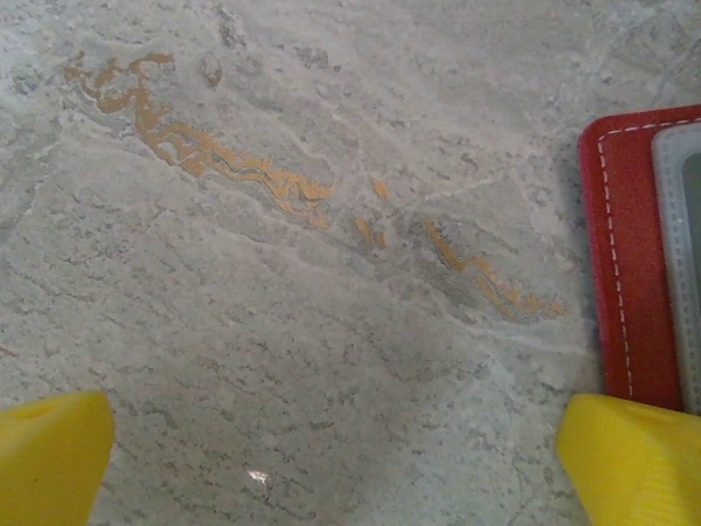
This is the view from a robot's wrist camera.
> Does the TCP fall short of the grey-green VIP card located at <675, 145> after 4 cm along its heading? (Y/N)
N
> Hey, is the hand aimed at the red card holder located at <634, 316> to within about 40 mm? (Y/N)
N
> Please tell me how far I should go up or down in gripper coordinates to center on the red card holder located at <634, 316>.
up by 2.2 cm
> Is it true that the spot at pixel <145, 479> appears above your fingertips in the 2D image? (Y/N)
N
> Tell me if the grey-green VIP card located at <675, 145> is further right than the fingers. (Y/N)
Y
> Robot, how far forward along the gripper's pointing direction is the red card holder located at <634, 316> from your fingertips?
0.5 cm
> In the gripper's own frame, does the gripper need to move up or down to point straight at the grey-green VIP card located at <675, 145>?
up
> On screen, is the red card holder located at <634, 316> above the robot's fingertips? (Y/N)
Y
